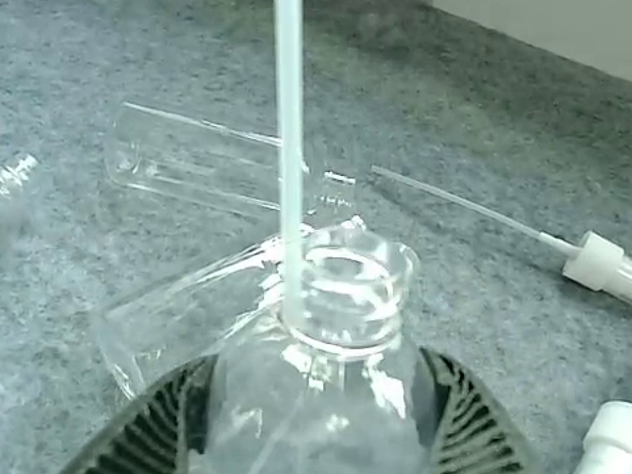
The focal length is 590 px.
### Checking: how far is pixel (517,282) from my camera right now, in centimeters? Roughly is fine. Spell it out.
twenty-seven centimetres

### Checking: how far is pixel (237,225) from my camera right now, in centimeters? Roughly is fine. Spell it out.
twenty-eight centimetres

### Checking: how far is pixel (372,100) from my camera right now, in centimeters? Roughly is fine. Spell it out.
thirty-seven centimetres

### Checking: how far is pixel (57,51) from my camera right now, in centimeters? Roughly is fine. Spell it out.
thirty-seven centimetres

### Checking: how far is pixel (333,219) from my camera right now, in centimeters? Roughly is fine. Spell it out.
twenty-nine centimetres

